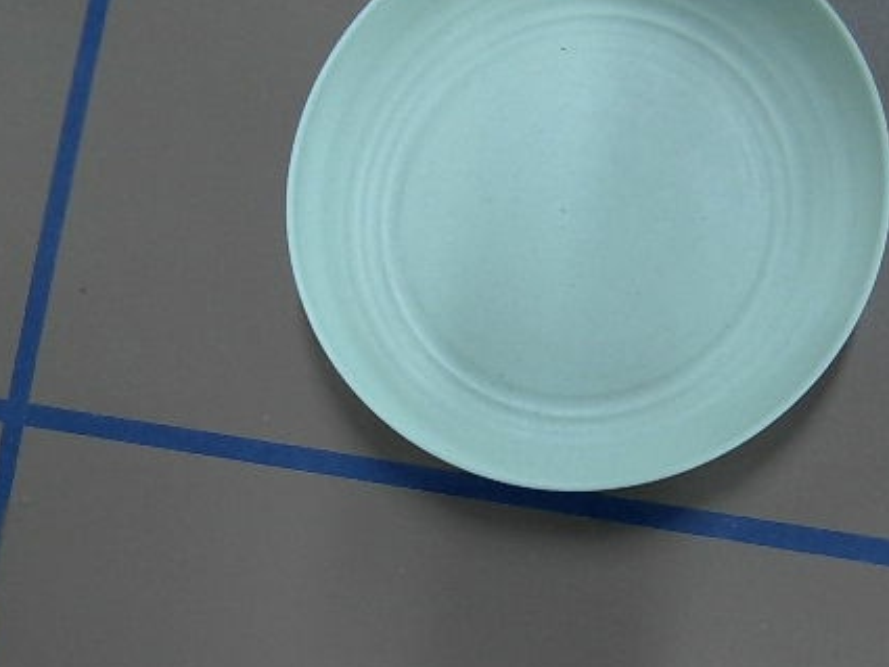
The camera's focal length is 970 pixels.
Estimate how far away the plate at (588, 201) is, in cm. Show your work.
Physical size ≈ 22.8 cm
Opposite edges: (287, 233), (885, 233)
Size in the image = 885 − 287 = 598 px
Depth = focal length × physical size / size in the image = 970 × 22.8 / 598 = 37.0 cm
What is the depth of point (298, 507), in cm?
40.8
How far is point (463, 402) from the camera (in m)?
0.386
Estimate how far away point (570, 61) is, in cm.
39.6
